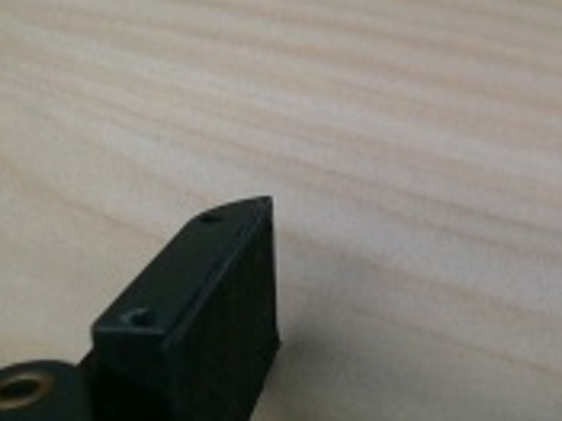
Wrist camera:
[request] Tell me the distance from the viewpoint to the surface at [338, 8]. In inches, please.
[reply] It's about 5.7 inches away.
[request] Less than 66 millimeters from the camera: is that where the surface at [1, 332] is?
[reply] no
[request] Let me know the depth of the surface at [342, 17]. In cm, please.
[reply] It's about 14.2 centimeters away.
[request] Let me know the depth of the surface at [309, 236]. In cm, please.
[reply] The camera is 11.9 centimeters from the surface at [309, 236].
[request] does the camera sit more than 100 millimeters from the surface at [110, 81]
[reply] yes
